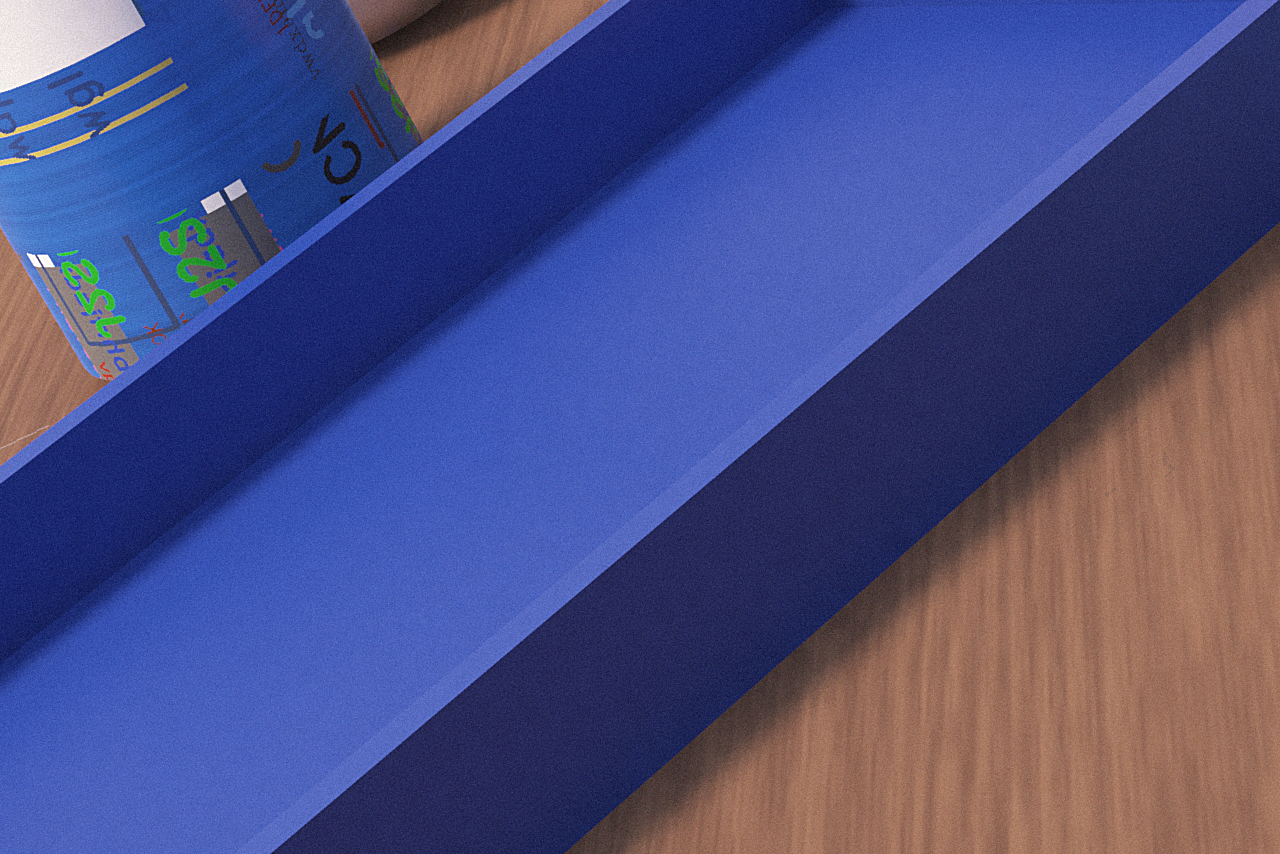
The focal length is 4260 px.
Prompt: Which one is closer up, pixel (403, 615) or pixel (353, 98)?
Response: Pixel (403, 615).

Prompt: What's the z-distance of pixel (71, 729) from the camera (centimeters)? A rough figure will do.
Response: Roughly 69 cm.

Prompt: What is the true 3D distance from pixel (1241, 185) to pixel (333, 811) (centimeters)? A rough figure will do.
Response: Roughly 18 cm.

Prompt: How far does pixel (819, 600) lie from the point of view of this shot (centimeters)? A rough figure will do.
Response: Roughly 60 cm.

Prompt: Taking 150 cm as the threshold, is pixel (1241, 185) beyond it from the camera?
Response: No.

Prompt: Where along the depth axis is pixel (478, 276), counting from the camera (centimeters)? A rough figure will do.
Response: Roughly 78 cm.

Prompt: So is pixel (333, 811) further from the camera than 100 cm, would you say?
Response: No.

